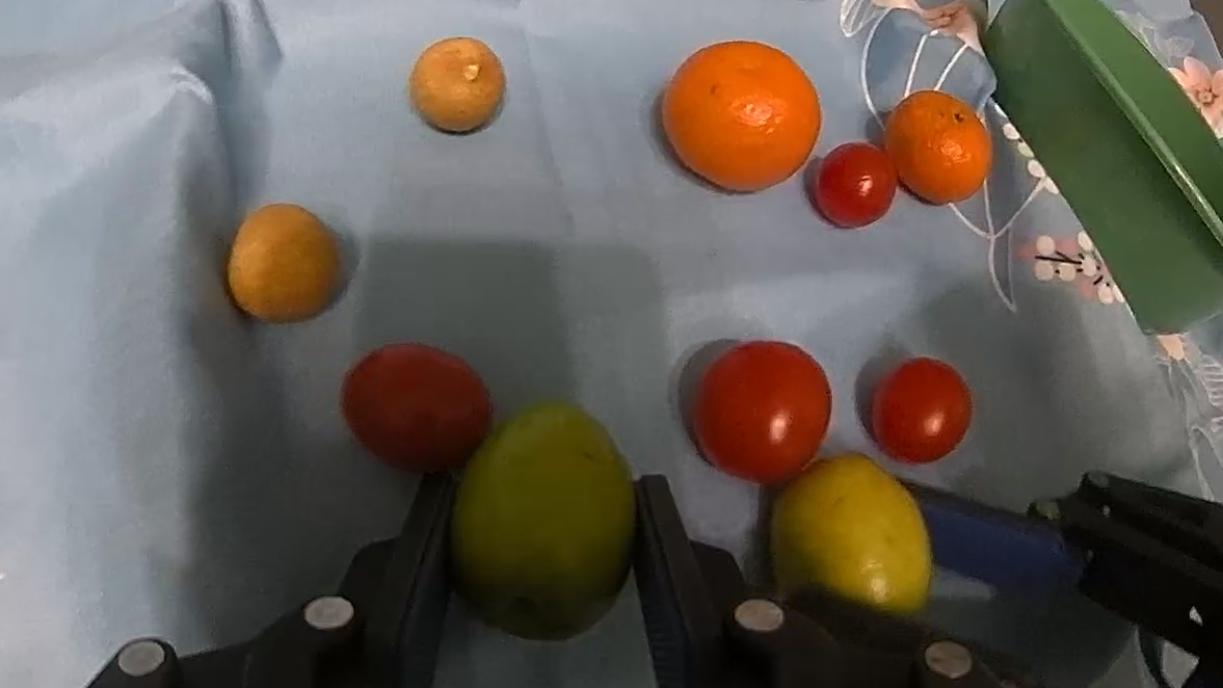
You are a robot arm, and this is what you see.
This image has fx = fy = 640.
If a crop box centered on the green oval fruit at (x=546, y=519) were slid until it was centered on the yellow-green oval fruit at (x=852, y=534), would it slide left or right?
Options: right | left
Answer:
right
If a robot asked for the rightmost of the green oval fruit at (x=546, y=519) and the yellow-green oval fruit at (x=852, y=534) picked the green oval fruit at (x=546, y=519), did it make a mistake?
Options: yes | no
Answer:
yes
